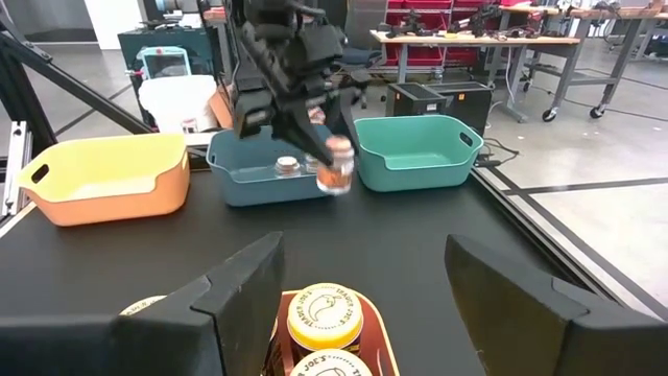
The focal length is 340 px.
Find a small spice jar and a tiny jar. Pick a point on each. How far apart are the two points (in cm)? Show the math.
Small spice jar: pixel (326, 318), depth ≈ 21.5 cm
Tiny jar: pixel (335, 175), depth ≈ 39.2 cm
Gap in the image plane ≈ 9.8 cm
Depth gap = 39.2 - 21.5 = 17.7 cm
Distance = sqrt(gap in the image plane^2 + depth gap^2) = sqrt(9.8^2 + 17.7^2) = 20.2 cm
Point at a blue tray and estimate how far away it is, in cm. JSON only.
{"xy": [237, 158], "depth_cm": 59.1}
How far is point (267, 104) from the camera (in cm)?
34.8
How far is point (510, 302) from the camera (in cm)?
7.3
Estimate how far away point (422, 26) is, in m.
3.26
